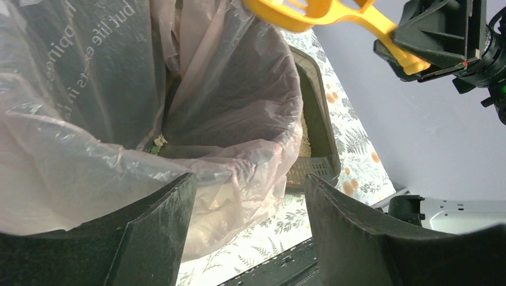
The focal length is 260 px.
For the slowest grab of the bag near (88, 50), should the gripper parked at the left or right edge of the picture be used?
Right
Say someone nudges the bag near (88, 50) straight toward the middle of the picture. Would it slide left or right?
Right
